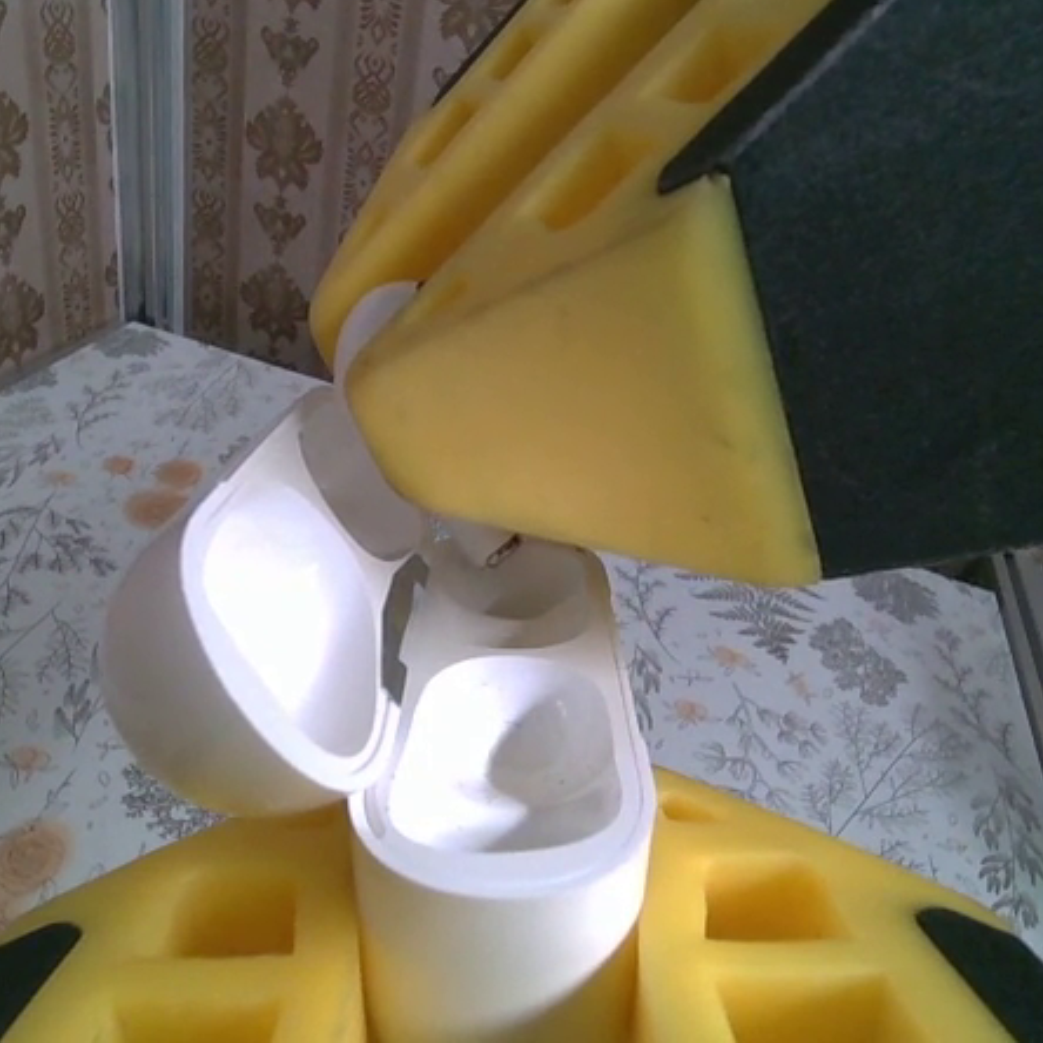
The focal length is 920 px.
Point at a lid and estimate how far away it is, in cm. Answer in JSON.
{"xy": [212, 715], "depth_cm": 5.4}
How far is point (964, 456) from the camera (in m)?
0.070
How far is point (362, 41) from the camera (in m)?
0.667
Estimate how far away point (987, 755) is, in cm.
50.2
